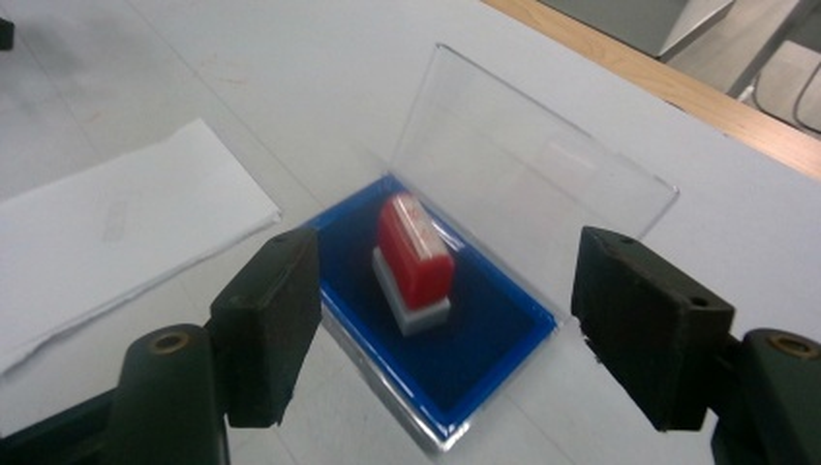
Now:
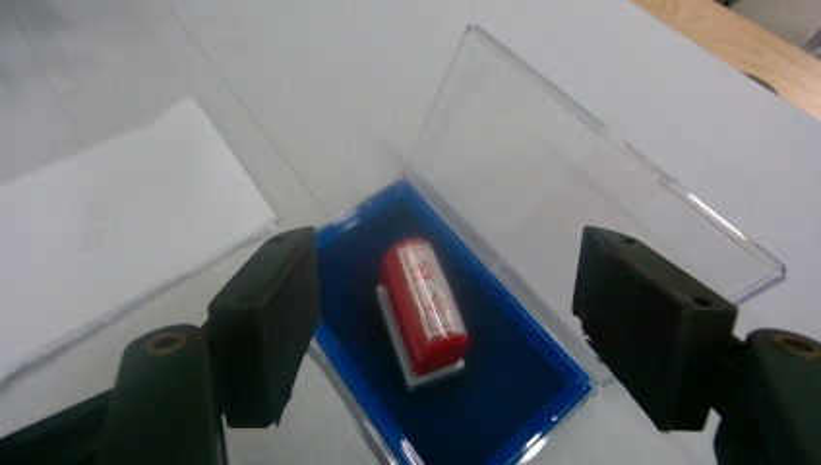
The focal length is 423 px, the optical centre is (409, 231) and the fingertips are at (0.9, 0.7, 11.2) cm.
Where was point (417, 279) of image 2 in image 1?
[407, 223]
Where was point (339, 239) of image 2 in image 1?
[335, 223]
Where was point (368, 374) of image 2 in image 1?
[368, 323]
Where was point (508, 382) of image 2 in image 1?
[486, 324]
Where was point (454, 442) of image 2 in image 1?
[444, 373]
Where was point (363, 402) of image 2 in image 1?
[364, 343]
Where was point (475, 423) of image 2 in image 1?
[461, 358]
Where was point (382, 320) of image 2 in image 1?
[377, 280]
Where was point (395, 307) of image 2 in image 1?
[389, 258]
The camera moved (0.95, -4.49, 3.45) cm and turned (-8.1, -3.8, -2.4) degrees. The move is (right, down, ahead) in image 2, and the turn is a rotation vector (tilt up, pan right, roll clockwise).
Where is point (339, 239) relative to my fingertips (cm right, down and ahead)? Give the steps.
In image 1: (335, 223)
Lens distortion: small
Without the rotation = (335, 223) rotated by (8.1, 3.8, 2.4) degrees = (365, 160)
Parallax in y = 160 - 239 = -79 px
Pixels from centre = 160 - 231 = -71 px
Depth = (focal length * move down - pixels from centre * move ahead) / parallax = (423 * (-4.49) - (-71) * 3.45) / (-79) = (-1899.27 - (-244.95)) / (-79) = -1654.32 / (-79) = 20.9 cm
Right of the camera = (x - centre x) * depth / focal length = (339 - 409) * 20.9 / 423 = -3.5 cm
Down from the camera = (y - centre y) * depth / focal length = (239 - 231) * 20.9 / 423 = 0.4 cm
From the fingertips = (right, down, depth) - fingertips = (-3.5, 0.4, 20.9) - (0.9, 0.7, 11.2) = (-4.4, -0.3, 9.7) cm
Between the fingers? no
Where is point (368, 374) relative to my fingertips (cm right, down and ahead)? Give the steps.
In image 1: (368, 323)
Lens distortion: small
Without the rotation = (368, 323) rotated by (8.1, 3.8, 2.4) degrees = (394, 260)
Parallax in y = 260 - 374 = -114 px
Pixels from centre = 260 - 231 = 29 px
Depth = (focal length * move down - pixels from centre * move ahead) / parallax = (423 * (-4.49) - 29 * 3.45) / (-114) = (-1899.27 - 100.05) / (-114) = -1999.32 / (-114) = 17.5 cm
Right of the camera = (x - centre x) * depth / focal length = (368 - 409) * 17.5 / 423 = -1.7 cm
Down from the camera = (y - centre y) * depth / focal length = (374 - 231) * 17.5 / 423 = 5.9 cm
From the fingertips = (right, down, depth) - fingertips = (-1.7, 5.9, 17.5) - (0.9, 0.7, 11.2) = (-2.6, 5.2, 6.3) cm
Between the fingers? no
